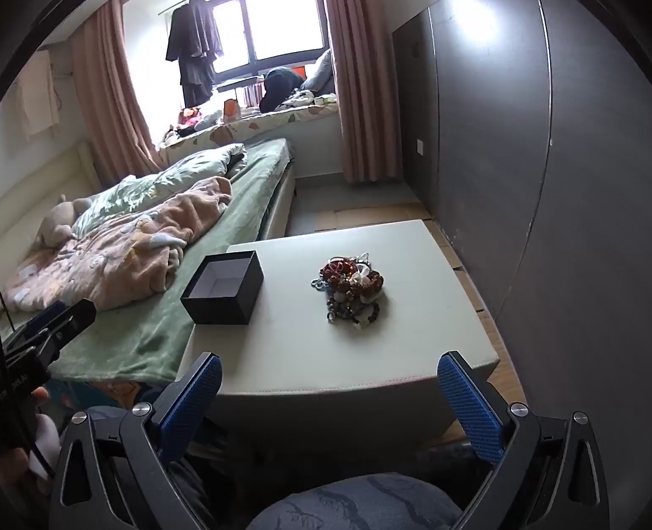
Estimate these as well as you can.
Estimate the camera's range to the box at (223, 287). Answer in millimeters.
Approx. 457 mm.
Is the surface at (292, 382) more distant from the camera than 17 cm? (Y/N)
Y.
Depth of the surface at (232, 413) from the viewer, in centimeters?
Approx. 32.3 cm.
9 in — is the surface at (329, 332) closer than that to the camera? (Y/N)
N.
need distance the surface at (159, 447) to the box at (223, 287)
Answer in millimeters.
Approx. 429 mm.
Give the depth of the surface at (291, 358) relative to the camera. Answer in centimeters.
Approx. 32.2 cm.
